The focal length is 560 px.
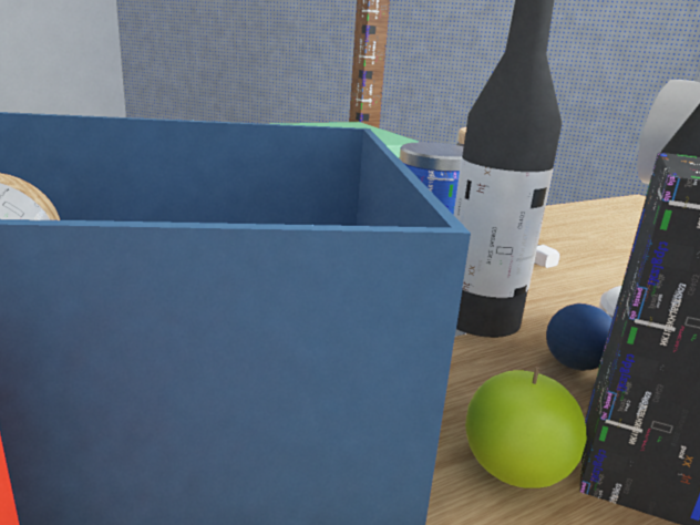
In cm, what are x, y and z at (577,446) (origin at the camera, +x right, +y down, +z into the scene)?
(12.6, 10.2, 31.3)

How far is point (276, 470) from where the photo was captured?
0.270 metres

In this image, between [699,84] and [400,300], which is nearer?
[400,300]

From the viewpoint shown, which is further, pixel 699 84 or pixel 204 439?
pixel 699 84

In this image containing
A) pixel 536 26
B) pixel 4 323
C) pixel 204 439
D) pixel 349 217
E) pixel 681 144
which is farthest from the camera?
pixel 349 217

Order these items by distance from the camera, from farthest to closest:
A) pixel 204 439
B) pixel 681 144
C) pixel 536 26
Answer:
pixel 536 26, pixel 681 144, pixel 204 439

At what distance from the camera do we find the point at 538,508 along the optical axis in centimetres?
32.2

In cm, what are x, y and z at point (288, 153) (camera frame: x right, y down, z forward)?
(-5.1, -9.0, 46.6)

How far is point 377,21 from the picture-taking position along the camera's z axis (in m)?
2.398

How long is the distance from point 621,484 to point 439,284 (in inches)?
7.28

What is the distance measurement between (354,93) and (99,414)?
8.024 ft

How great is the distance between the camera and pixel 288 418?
0.851ft

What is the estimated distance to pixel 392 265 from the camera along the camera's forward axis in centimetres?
23.6

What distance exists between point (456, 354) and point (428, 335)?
0.232 metres

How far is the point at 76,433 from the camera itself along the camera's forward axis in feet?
0.813

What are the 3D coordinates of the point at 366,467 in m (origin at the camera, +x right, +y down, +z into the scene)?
(0.008, 0.101, 0.277)

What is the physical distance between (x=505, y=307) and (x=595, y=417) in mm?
163

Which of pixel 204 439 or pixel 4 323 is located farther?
pixel 204 439

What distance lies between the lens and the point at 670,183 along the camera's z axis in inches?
10.39

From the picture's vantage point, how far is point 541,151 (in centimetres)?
44.3

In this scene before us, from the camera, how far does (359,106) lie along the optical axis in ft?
8.286

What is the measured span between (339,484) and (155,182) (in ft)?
0.970

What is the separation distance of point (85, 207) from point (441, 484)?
1.138 feet
